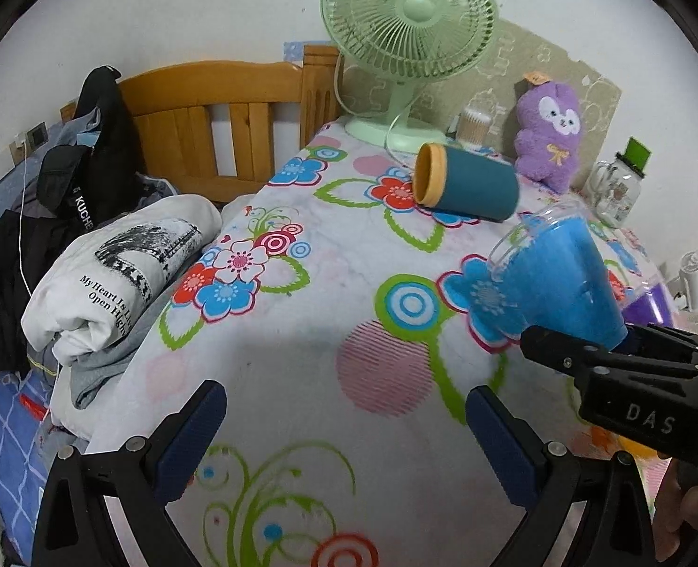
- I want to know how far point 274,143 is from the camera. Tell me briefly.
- Along the camera's viewing axis, point 274,143 is 22.6 in out.
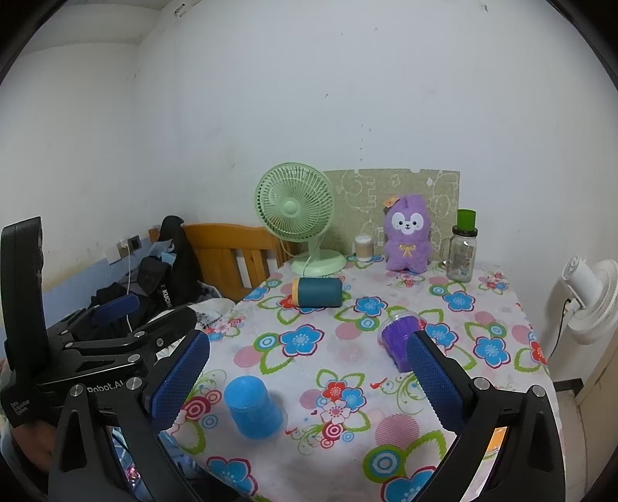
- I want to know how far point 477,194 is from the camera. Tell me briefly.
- Along the camera's viewing axis, point 477,194 is 21.7 in out.
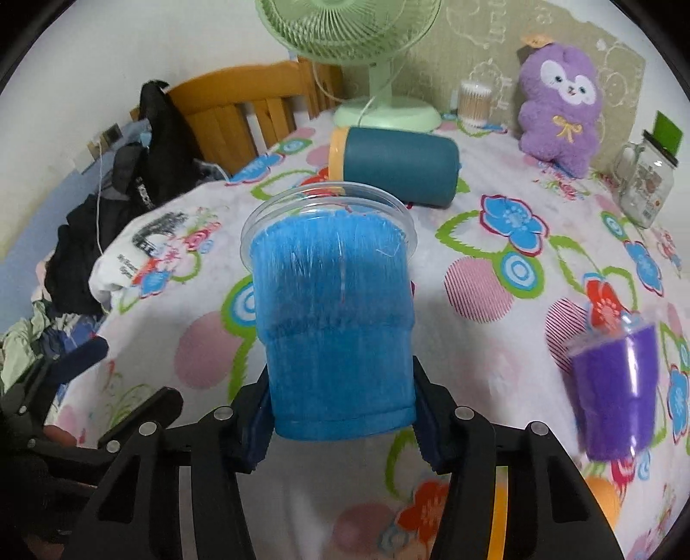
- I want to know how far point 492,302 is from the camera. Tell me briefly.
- Along the camera's viewing axis, point 492,302 is 6.4 in out.
